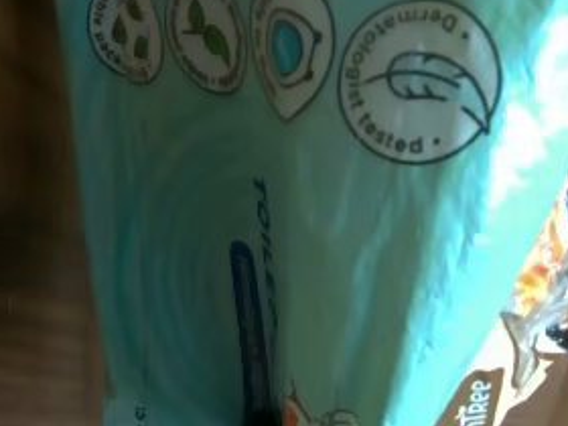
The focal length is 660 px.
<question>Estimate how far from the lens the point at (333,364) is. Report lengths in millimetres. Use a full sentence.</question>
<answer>The range from the camera to the point at (333,364) is 65 millimetres.</answer>
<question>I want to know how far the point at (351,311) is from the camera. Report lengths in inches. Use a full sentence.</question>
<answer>Measured from the camera, the point at (351,311) is 2.5 inches away.</answer>
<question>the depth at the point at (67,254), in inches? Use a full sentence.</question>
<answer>Measured from the camera, the point at (67,254) is 5.0 inches away.</answer>
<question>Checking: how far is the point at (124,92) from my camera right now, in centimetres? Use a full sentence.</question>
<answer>From the lens, the point at (124,92) is about 9.0 centimetres away.</answer>
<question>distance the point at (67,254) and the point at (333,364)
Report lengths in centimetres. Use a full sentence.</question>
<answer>A straight line from the point at (67,254) to the point at (333,364) would be 7.6 centimetres long.</answer>
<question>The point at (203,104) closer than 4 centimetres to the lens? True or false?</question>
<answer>False</answer>
